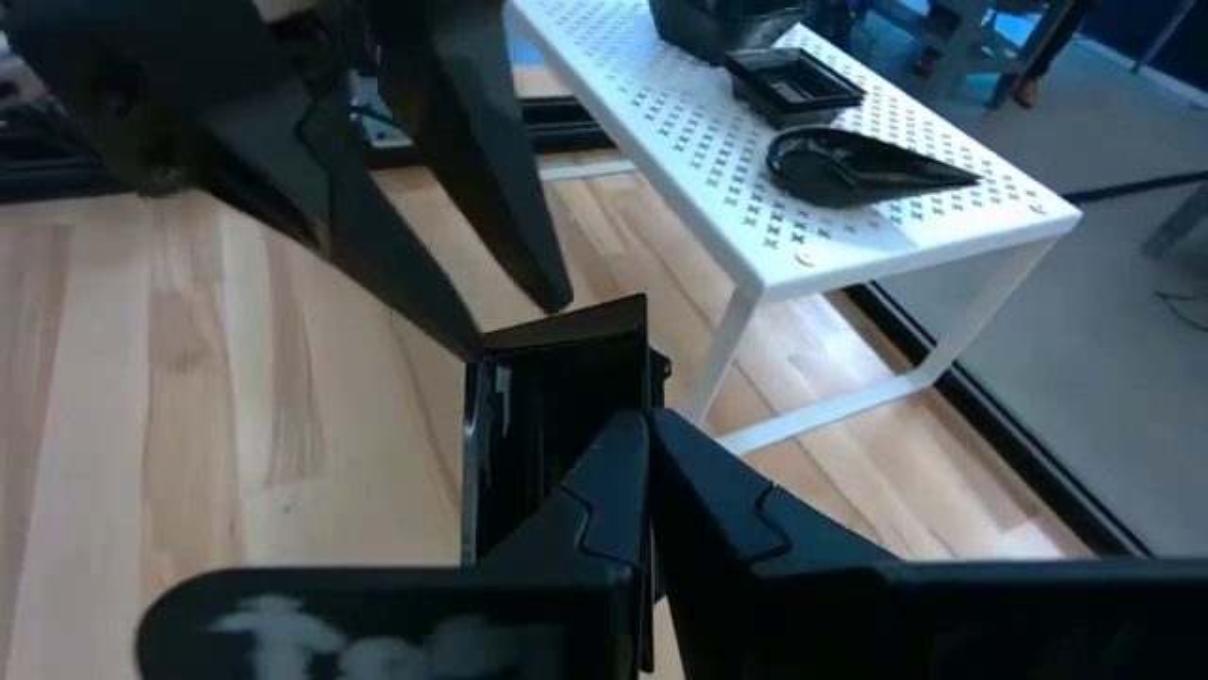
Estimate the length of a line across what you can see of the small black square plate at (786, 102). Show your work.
Actual size ≈ 7.2 cm
Edges: (733, 88), (857, 88)
Size in pixels = 857 - 733 = 124 px
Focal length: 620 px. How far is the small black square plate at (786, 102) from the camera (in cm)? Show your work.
Distance from the camera = focal length * actual size / size in pixels = 620 * 7.2 / 124 = 36.0 cm
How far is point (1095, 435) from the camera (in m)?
1.664
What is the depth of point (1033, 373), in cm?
180.1
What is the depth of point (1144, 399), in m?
1.799
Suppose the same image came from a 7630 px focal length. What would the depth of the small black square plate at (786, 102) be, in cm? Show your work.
Distance from the camera = focal length * actual size / size in pixels = 7630 * 7.2 / 124 = 443.0 cm
